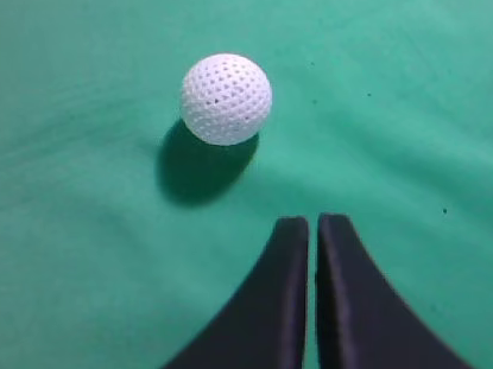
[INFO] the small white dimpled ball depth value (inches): 9.3
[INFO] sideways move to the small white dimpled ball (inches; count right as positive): -1.4
